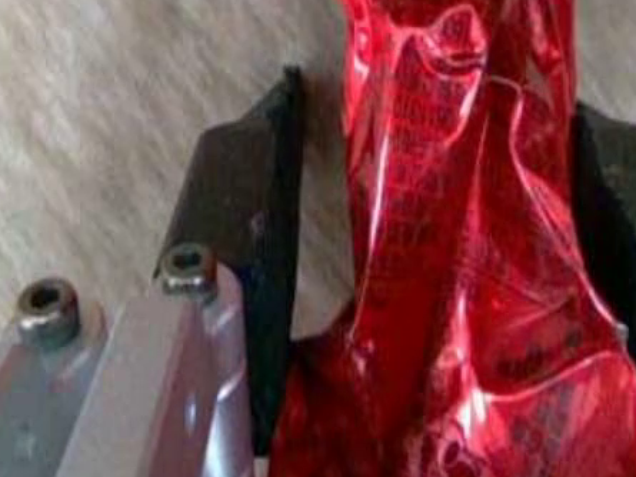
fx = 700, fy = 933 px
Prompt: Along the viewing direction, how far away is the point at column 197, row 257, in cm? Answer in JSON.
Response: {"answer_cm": 8.7}

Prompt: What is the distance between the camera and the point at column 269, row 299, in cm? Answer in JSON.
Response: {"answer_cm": 9.4}

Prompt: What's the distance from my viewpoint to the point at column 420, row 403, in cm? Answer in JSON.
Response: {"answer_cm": 9.5}

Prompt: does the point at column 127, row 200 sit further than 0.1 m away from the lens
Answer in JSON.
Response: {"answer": true}

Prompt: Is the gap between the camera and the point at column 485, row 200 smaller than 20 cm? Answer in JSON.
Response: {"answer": true}

